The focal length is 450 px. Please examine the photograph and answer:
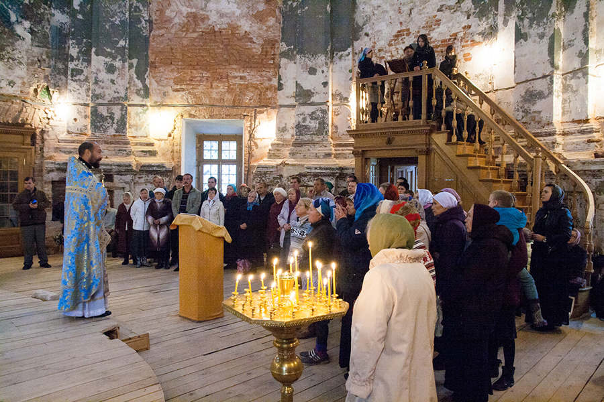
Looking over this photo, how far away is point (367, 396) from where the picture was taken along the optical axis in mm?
2225

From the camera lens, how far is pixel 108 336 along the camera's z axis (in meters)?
4.22

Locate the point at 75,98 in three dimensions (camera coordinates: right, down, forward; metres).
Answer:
(-5.06, -2.30, 10.06)

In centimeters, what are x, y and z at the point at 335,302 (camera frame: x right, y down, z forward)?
(22, 67, 295)

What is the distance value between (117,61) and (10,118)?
2514mm

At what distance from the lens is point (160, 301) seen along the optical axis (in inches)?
231

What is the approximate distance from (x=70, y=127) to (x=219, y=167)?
11.3 ft

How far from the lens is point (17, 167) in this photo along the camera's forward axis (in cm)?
958

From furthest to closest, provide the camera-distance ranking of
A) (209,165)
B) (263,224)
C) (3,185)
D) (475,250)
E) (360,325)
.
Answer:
(209,165) → (3,185) → (263,224) → (475,250) → (360,325)

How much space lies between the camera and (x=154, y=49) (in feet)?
34.6

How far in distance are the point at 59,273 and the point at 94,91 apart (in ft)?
14.5

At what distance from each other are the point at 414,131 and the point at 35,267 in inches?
282

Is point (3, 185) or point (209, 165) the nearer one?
point (3, 185)

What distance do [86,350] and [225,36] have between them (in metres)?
8.56

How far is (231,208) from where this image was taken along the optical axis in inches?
318

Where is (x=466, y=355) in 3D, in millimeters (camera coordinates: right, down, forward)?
(1186, 1118, 3252)

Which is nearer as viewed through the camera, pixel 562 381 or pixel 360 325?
pixel 360 325

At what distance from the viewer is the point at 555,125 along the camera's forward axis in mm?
7680

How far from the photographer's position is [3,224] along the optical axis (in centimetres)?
943

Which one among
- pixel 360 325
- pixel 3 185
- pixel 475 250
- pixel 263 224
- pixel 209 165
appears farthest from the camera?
pixel 209 165

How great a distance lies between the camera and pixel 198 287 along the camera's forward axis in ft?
16.3

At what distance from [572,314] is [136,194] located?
338 inches

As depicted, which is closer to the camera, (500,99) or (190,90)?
(500,99)
